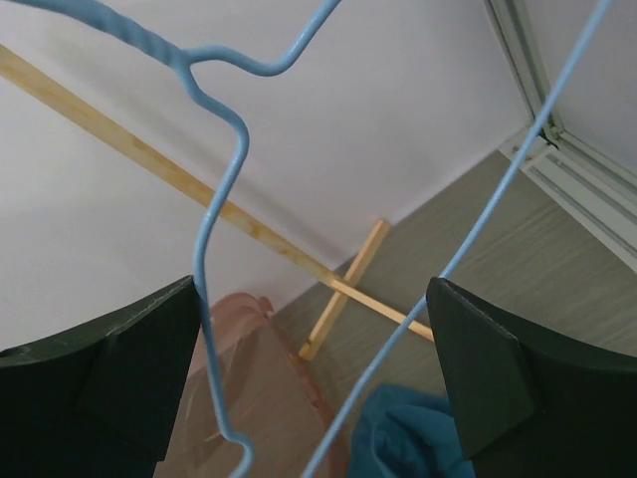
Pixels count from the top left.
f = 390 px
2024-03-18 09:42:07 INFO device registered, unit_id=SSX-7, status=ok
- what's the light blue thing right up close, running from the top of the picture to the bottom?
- a clothes hanger
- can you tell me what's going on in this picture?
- a light blue wire hanger is up close between two dark gripper fingers, with a wooden pole, a pinkish-brown bin and some teal cloth on the floor behind it.
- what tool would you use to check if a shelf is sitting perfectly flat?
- a spirit level
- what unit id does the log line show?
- the unit id is SSX-7.
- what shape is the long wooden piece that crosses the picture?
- it's a long, thin, straight bar.
- From where this photo was taken, how far away is the spot at [297, 426]?
- 23.5 inches.
